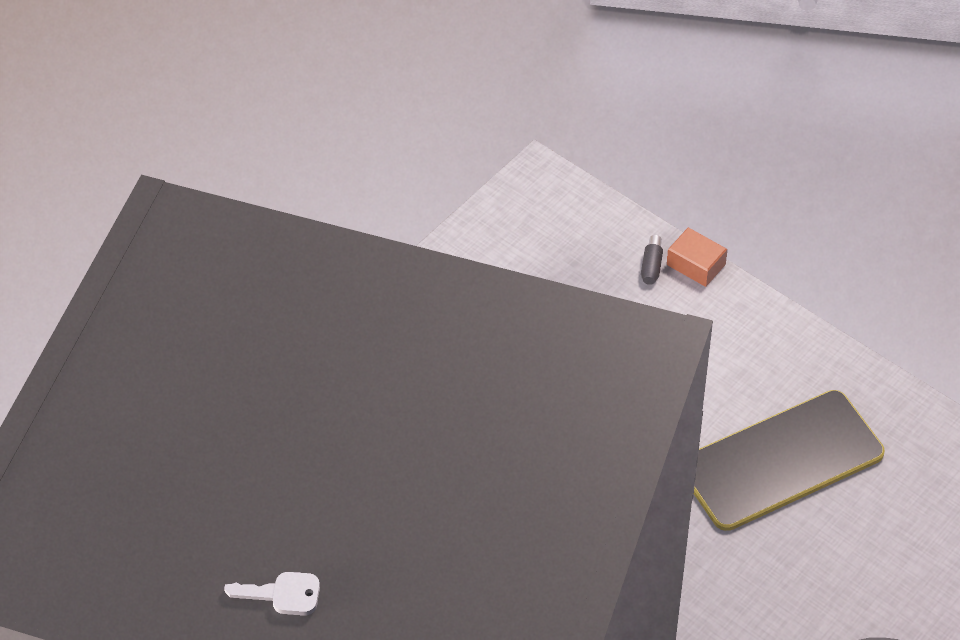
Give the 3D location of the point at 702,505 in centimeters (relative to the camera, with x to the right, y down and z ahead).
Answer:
(17.9, 14.9, 182.5)

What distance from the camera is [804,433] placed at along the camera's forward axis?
1860 millimetres

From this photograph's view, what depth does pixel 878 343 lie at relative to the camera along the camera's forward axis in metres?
2.944

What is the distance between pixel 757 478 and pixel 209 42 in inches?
65.43

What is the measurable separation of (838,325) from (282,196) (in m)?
0.773

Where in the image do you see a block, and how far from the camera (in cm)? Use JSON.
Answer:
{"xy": [696, 256], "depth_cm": 195.3}

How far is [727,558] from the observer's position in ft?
5.903

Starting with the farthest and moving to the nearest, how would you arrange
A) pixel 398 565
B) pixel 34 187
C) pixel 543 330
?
pixel 34 187 → pixel 543 330 → pixel 398 565

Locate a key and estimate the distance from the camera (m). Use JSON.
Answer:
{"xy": [283, 593], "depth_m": 1.065}

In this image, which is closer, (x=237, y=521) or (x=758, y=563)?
(x=237, y=521)

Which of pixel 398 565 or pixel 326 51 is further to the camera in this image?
pixel 326 51

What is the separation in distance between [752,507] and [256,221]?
2.383 feet

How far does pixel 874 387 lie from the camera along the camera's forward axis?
189.7cm

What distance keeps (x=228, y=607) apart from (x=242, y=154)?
2.130 meters

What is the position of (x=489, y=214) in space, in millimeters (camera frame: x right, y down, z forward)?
(8, -94, 2016)

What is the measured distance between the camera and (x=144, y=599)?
1069mm

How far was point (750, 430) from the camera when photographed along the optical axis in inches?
73.34

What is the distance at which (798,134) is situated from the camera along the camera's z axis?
316.4cm

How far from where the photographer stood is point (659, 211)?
3.082 m
